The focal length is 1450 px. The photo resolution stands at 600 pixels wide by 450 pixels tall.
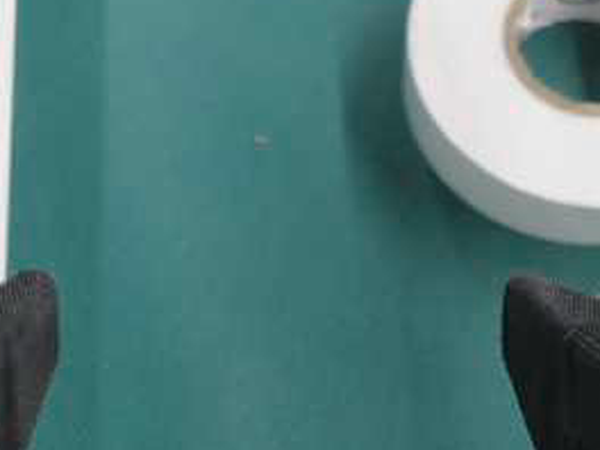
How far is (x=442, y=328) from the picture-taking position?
0.292m

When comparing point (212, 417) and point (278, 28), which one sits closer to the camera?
point (212, 417)

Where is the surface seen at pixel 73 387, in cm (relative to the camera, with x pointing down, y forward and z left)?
(3.2, 28.5, 4.5)

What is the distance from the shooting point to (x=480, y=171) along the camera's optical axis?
0.944 ft

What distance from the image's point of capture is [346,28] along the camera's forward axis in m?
0.321

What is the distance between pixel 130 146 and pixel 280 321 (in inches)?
2.01

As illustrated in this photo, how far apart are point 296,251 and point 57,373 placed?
55mm

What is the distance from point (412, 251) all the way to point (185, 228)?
0.047 metres

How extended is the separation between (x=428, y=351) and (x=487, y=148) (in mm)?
42

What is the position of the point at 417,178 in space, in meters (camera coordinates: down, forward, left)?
(-0.010, 0.306, -0.025)

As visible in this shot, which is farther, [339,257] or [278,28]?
[278,28]

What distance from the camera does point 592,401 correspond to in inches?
5.34

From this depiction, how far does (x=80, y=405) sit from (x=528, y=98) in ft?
0.355

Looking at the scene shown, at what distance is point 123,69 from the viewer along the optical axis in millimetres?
316

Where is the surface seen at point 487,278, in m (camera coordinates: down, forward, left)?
(0.011, 0.296, -0.038)

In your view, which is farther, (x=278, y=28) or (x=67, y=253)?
(x=278, y=28)

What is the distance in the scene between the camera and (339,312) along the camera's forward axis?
0.293m

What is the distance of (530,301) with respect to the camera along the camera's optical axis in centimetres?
15.5

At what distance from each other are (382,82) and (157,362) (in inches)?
3.12

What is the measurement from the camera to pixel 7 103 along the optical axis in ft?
0.879

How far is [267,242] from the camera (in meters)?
0.299
